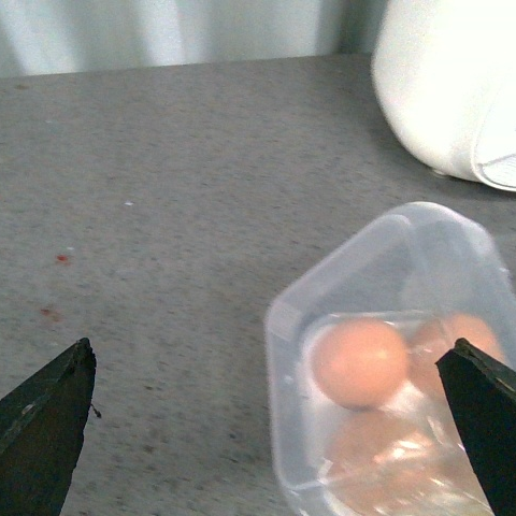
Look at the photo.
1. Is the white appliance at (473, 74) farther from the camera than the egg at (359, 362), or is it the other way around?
white appliance
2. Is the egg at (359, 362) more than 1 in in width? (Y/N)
Y.
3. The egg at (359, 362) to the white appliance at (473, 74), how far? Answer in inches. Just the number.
7.9
